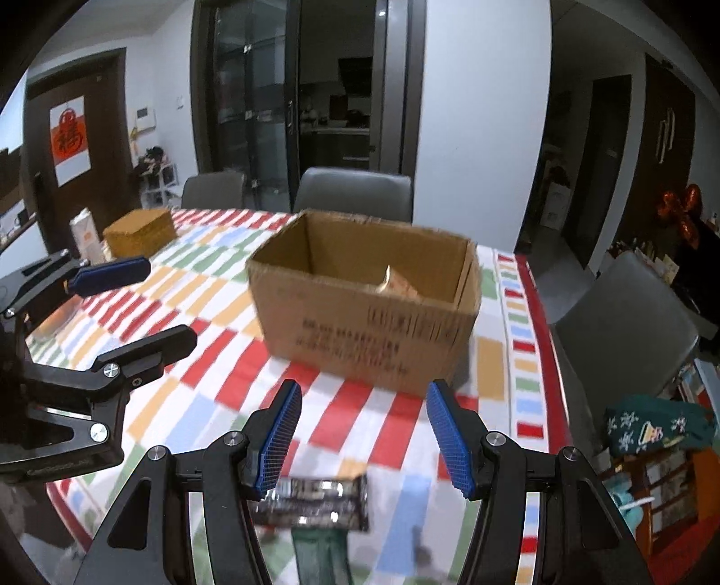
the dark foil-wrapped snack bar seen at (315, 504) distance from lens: 211 mm
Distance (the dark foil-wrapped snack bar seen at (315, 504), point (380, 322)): 186 mm
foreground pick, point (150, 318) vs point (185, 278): point (150, 318)
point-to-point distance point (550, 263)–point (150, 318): 2794 mm
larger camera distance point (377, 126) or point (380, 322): point (377, 126)
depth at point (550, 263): 2146 mm
